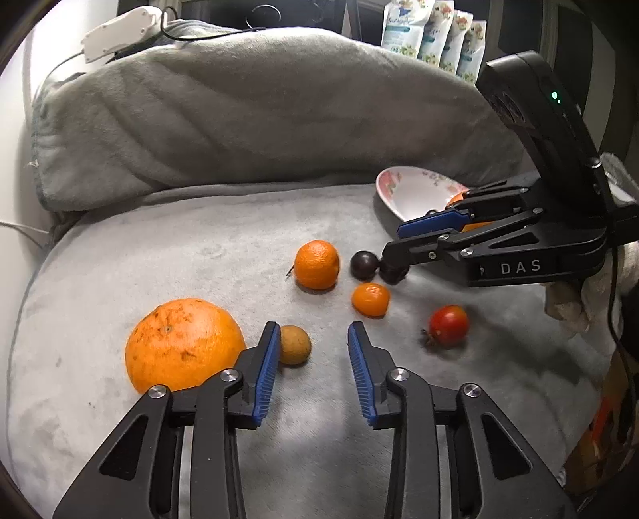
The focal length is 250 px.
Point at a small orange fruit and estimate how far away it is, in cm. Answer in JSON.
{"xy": [371, 298], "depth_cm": 17.1}
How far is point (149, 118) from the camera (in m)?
0.179
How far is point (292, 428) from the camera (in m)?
0.117
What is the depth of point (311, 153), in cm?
26.7
